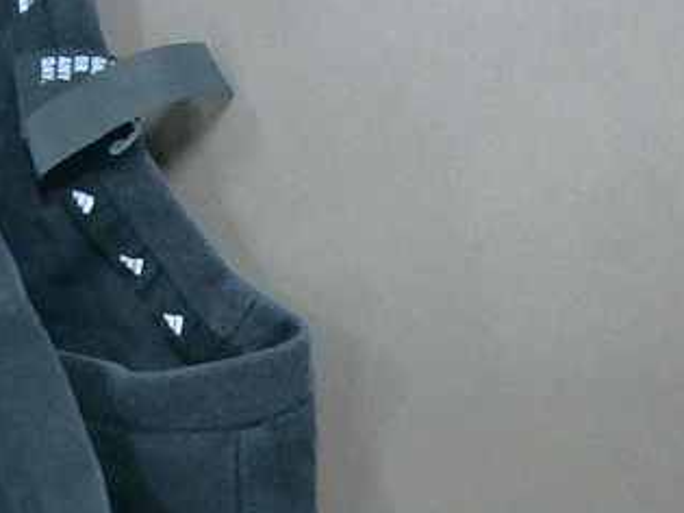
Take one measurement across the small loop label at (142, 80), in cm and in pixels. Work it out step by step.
Real span ≈ 4.9 cm
Edge pixels: (23, 118), (211, 59)
Apparent span = √((211 - 23)² + (118 - 59)²) = 197 px
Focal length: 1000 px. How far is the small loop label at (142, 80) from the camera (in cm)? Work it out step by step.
Distance = focal length × real span / apparent span = 1000 × 4.9 / 197 = 24.9 cm
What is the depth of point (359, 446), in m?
0.237
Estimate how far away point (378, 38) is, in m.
0.252
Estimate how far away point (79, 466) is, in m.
0.220
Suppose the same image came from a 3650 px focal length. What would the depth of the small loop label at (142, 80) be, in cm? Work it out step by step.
Distance = focal length × real span / apparent span = 3650 × 4.9 / 197 = 90.8 cm
